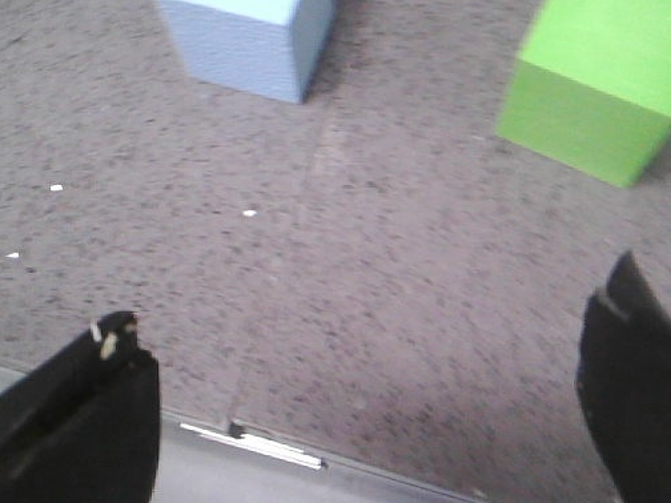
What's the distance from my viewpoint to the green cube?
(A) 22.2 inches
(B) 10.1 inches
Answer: B
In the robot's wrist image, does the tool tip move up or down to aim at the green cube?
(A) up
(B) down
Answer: A
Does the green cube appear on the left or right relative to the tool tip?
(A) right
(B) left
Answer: A
